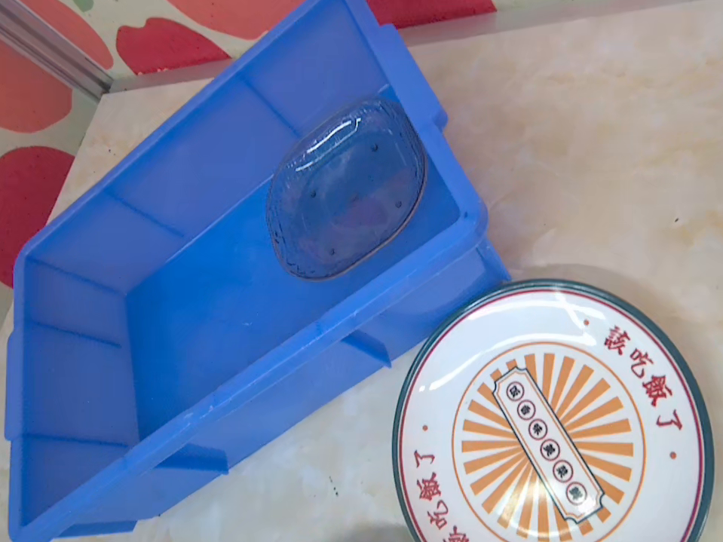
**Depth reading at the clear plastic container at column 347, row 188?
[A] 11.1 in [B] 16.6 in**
[B] 16.6 in

